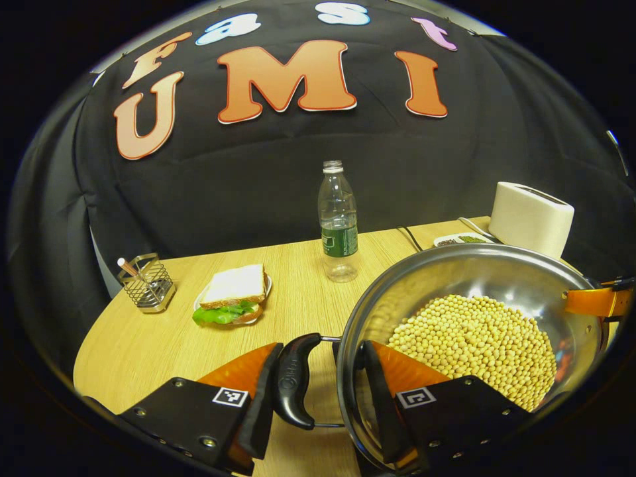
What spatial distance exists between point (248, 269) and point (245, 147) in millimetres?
335

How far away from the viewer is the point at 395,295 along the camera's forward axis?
16.5 centimetres

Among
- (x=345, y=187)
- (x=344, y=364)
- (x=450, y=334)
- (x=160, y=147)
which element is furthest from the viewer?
(x=160, y=147)

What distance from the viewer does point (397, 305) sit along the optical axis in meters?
0.17

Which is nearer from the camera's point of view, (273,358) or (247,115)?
(273,358)

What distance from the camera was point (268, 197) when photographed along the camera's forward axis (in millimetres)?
533

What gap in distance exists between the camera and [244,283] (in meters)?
0.32

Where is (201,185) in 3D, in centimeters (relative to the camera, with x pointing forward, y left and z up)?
(49.1, 31.3, 16.1)

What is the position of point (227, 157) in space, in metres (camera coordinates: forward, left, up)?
(0.463, 0.227, 0.232)

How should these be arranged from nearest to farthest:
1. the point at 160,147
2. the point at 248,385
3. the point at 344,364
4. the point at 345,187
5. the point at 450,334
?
the point at 248,385, the point at 344,364, the point at 450,334, the point at 345,187, the point at 160,147

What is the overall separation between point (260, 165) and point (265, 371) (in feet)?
1.65

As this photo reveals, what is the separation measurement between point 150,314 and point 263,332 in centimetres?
27.5

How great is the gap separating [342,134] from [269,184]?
230mm

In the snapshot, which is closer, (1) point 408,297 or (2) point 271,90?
(1) point 408,297

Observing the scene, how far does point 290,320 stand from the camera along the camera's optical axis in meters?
0.29

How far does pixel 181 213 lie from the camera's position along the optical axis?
0.52 metres

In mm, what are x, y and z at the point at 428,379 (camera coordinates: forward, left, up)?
(66, -50, -72)

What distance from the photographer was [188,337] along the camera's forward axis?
264 mm

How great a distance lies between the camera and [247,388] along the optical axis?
2.58 inches

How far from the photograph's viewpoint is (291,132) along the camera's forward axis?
44.9 centimetres

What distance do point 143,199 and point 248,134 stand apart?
1.379 ft

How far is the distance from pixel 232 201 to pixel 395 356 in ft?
1.78
